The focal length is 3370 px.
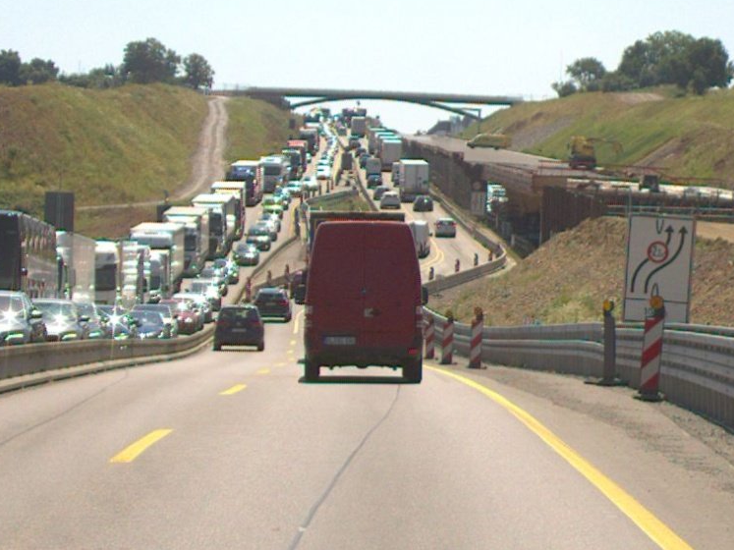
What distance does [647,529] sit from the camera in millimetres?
20467

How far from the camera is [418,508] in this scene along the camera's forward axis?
21.5 meters

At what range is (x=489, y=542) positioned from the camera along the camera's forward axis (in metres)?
19.0

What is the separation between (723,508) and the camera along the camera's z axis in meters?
22.5

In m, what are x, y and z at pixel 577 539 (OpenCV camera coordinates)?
(1.23, 1.54, 19.60)

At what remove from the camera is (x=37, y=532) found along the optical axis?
758 inches

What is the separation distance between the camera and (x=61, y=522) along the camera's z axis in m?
20.1

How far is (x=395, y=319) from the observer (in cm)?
5411

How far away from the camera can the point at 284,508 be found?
21.5 meters

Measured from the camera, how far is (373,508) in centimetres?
2144
